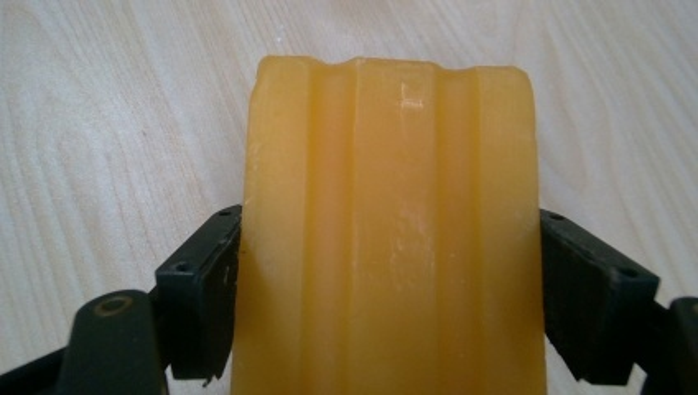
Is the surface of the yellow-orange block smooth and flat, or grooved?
Grooved lengthwise
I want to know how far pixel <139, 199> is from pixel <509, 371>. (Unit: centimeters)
12.2
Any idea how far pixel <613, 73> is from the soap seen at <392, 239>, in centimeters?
14.5
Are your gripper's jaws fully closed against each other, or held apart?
Held apart, around an object
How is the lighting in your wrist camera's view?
The lighting is soft and fairly dim, but the scene is still easy to see.
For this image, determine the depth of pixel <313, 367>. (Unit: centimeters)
7.6
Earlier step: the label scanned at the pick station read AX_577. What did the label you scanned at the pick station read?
AX_577
